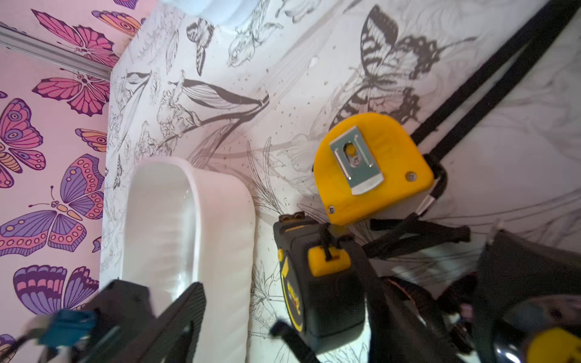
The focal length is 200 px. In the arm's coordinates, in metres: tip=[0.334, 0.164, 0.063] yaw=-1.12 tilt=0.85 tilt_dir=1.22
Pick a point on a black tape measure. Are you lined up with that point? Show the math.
Black tape measure: at (321, 286)
Going straight down, the gripper lands at: (298, 287)
Error right in the image ≈ 0.011 m
Error up in the image ≈ 0.001 m
Image right, in the arm's axes = (cos(yaw), sin(yaw)) = (cos(-1.12), sin(-1.12)) = (0.436, -0.900)
Image up, in the arm's axes = (-sin(yaw), cos(yaw)) = (0.900, 0.436)
Move = error right × image right + error up × image up = 0.011 × (0.436, -0.900) + 0.001 × (0.900, 0.436) = (0.006, -0.009) m
Target = tip + move = (0.334, 0.164) + (0.006, -0.009) = (0.340, 0.155) m
Length of the move = √(0.006² + (-0.009)²) = 0.011 m
Lined up (within 0.02 m)? 0.011 < 0.02, so yes
